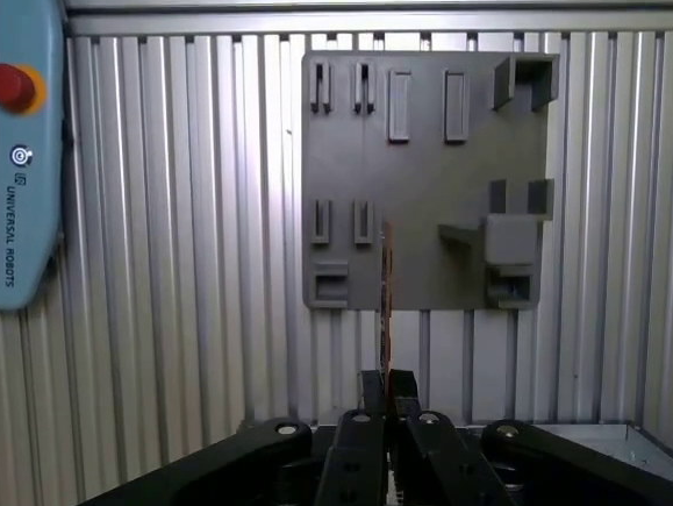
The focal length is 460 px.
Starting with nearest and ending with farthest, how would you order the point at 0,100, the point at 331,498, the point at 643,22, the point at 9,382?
the point at 331,498
the point at 0,100
the point at 643,22
the point at 9,382

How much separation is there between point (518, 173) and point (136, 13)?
13.80 inches

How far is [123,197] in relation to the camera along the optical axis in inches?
15.83

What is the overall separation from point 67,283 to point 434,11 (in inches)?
15.65

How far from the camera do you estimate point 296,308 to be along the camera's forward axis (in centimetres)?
40.6

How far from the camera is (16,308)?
0.374 metres

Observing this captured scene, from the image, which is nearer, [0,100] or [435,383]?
[0,100]

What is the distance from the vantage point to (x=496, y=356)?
1.327ft

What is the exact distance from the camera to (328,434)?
123mm

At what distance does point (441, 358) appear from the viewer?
407mm

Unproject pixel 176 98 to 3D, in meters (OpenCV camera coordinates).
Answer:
(-0.136, -0.131, 0.395)

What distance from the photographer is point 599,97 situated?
0.386m

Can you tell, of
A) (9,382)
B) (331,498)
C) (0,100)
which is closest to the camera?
(331,498)

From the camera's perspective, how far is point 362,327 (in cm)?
40.6

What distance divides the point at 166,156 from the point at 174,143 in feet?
0.043

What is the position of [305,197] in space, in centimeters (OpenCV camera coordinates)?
(-2.7, -4.7, 39.3)

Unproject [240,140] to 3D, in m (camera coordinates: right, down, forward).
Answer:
(-0.082, -0.096, 0.397)

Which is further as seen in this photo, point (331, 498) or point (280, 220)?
point (280, 220)

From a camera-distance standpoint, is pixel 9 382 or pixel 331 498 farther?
pixel 9 382

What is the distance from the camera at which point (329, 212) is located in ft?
1.266

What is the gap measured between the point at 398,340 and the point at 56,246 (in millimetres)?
301

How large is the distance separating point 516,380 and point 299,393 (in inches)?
7.74

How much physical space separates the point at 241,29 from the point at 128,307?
0.847 feet
